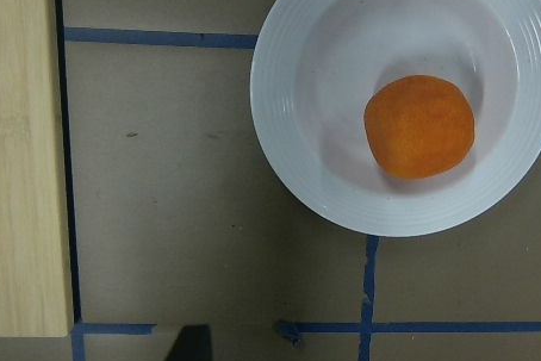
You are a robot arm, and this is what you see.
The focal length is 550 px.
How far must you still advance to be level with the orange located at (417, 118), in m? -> 0.210 meters
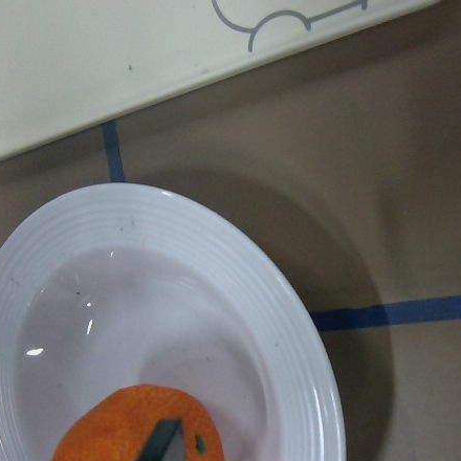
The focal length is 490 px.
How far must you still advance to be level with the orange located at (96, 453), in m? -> 0.040 meters
